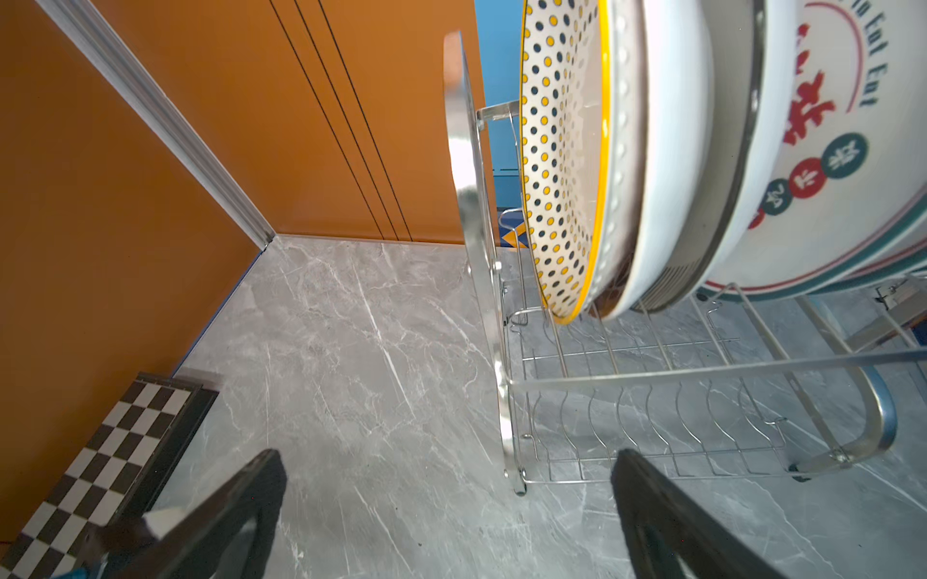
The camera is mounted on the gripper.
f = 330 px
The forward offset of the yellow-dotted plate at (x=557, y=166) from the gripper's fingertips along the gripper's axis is 21.7 centimetres.
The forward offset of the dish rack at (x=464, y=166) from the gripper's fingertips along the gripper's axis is 10.3 centimetres.
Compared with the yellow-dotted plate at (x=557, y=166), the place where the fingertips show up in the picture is lower.
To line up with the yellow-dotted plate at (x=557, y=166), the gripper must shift right.
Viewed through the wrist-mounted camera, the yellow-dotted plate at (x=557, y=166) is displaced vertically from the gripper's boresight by 4.9 centimetres up.
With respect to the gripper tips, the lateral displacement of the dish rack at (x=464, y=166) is 0.4 centimetres right.
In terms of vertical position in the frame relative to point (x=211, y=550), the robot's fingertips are further up.
